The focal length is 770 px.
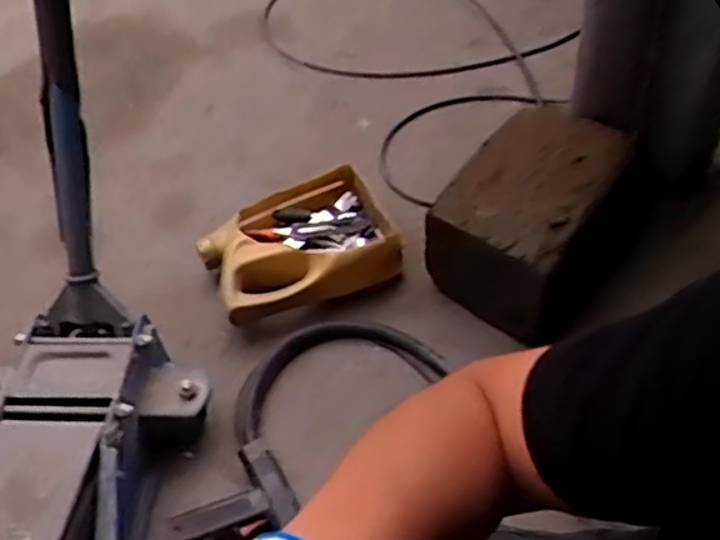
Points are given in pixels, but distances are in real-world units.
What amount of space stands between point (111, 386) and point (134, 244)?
0.411 metres

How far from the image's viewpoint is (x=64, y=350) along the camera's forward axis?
3.328ft

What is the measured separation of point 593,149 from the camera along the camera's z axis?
1.141 meters

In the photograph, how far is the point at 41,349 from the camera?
3.371ft

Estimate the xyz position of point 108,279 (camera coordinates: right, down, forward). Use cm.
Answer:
(-42.6, 1.6, 130.4)

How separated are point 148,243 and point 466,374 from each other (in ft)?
3.248

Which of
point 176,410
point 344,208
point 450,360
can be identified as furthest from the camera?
point 344,208

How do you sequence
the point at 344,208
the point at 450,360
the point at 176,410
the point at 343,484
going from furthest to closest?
1. the point at 344,208
2. the point at 450,360
3. the point at 176,410
4. the point at 343,484

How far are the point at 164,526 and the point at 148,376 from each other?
19.9cm

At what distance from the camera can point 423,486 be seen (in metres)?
0.349

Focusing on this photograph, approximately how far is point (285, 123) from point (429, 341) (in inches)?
23.66

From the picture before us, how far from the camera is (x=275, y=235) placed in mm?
1265

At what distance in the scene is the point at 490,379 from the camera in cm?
43.7

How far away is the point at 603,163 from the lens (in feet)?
3.706

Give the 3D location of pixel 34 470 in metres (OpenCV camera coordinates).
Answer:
(-0.378, 0.233, 0.895)

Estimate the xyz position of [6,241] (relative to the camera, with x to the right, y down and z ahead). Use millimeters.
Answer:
(-619, -49, 1353)

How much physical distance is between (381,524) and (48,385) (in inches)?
29.68

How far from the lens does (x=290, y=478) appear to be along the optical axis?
39.69 inches

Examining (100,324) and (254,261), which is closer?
(100,324)

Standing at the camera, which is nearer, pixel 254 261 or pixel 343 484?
pixel 343 484

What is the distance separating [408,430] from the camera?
1.269 feet

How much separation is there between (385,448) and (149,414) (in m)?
0.704

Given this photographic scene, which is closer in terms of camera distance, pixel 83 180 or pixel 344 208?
pixel 83 180
